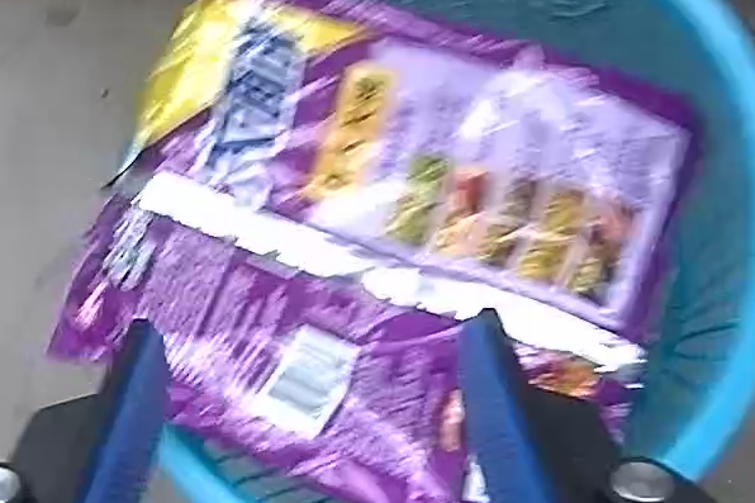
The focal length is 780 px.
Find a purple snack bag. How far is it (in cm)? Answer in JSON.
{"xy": [347, 175], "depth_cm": 26.6}
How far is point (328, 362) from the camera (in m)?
0.25
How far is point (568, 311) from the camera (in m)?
0.24
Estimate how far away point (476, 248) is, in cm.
25.0
